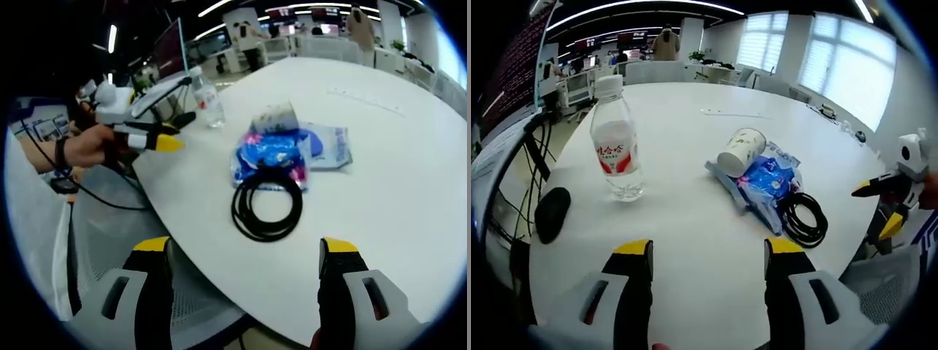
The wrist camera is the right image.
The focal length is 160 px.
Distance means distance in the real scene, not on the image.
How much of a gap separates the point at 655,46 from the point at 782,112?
7.837 feet

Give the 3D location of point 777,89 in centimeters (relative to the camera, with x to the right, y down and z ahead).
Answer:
(80.2, -98.9, 147.6)

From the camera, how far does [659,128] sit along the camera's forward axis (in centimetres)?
37.7

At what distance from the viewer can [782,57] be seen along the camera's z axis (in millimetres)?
2307

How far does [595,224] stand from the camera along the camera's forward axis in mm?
167

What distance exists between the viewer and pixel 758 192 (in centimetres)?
20.9

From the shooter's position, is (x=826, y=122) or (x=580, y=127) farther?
(x=826, y=122)

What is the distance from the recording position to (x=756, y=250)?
0.184 meters

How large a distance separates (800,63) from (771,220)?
326.7 centimetres

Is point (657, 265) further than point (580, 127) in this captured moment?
No

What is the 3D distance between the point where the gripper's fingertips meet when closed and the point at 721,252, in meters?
0.075

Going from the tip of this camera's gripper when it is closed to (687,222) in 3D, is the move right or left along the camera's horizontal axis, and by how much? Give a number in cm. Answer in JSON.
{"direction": "left", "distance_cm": 2.7}

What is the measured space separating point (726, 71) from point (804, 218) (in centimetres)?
348.7

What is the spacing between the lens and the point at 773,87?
1.487 meters

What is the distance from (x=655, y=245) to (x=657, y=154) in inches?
7.38

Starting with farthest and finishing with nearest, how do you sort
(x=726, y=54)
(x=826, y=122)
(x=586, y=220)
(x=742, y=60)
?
(x=726, y=54)
(x=742, y=60)
(x=826, y=122)
(x=586, y=220)

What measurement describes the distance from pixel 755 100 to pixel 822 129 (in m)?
0.447

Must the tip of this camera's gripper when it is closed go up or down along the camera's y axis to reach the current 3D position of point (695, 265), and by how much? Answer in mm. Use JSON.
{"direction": "down", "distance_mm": 59}

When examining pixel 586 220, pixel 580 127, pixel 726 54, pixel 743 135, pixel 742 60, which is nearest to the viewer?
pixel 586 220

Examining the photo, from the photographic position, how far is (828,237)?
204mm

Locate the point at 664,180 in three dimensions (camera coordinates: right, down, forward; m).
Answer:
(-0.075, 0.011, 0.252)

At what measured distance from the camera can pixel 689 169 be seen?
11.05 inches

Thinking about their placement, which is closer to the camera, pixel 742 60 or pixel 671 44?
pixel 671 44

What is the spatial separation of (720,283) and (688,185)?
0.160 meters

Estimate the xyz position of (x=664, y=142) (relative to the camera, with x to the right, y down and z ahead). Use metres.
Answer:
(-0.102, -0.071, 0.335)

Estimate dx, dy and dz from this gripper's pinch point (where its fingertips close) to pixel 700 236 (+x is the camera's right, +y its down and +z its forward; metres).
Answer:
(-0.008, 0.032, 0.066)

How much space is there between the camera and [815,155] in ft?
1.405
